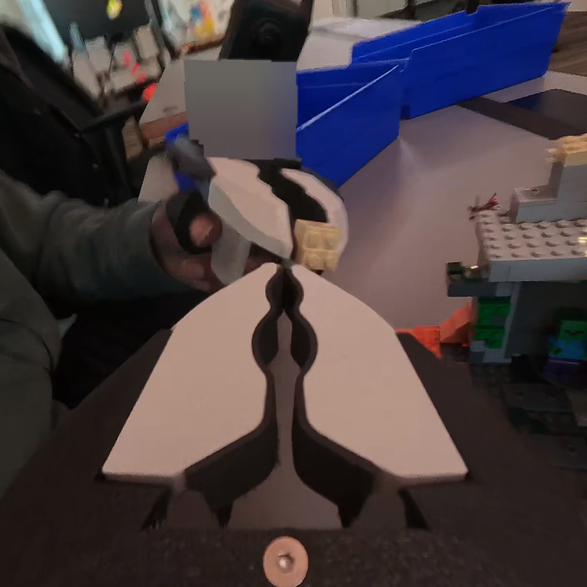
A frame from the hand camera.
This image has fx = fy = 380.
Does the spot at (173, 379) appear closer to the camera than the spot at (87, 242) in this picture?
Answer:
yes
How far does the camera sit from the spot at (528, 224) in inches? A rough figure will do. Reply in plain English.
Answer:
The camera is separated from the spot at (528, 224) by 8 in.
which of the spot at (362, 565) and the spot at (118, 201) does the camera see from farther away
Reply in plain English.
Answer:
Between the spot at (362, 565) and the spot at (118, 201), the object deeper in the scene is the spot at (118, 201).
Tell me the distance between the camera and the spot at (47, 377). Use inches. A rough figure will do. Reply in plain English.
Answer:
From the lens, the spot at (47, 377) is about 11 in away.
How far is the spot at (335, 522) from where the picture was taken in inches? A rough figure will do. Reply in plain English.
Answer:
Looking through the camera, the spot at (335, 522) is about 8 in away.
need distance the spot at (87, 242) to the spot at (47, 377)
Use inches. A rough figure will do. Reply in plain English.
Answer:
The direct distance between the spot at (87, 242) and the spot at (47, 377) works out to 5 in.
